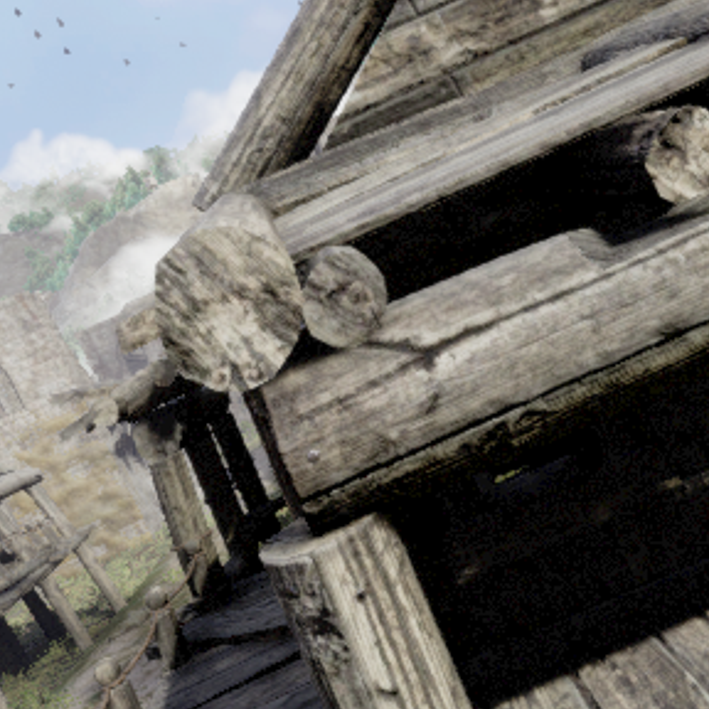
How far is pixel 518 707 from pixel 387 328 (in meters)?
2.75

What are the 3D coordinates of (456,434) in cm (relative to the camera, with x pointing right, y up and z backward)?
(30, -24, -221)

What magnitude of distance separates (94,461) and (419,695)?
32596mm

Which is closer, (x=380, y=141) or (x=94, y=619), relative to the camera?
(x=380, y=141)

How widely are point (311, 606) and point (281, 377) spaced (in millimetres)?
673

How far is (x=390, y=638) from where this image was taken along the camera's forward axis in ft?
7.24

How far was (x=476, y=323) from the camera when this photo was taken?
7.43 feet

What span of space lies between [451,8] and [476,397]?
3333 millimetres

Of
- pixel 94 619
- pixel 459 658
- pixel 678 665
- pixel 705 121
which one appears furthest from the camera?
pixel 94 619

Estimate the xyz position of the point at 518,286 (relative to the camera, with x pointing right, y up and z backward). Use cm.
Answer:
(48, 19, -231)

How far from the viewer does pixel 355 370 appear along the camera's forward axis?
2269 mm

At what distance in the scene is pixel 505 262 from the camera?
2.43 meters

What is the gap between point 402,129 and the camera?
4.45 metres

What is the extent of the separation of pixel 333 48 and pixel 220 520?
8.09 metres

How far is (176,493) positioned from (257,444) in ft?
122

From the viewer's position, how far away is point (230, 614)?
26.1 feet

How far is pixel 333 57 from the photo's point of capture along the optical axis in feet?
15.3

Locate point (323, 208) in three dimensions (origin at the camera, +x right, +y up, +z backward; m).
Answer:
(-0.12, 0.58, -3.34)

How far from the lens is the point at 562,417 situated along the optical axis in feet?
7.54

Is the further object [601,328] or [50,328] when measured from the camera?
[50,328]

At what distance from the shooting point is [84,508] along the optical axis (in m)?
32.6

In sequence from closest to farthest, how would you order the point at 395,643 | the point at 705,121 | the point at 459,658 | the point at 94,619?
the point at 395,643 < the point at 705,121 < the point at 459,658 < the point at 94,619
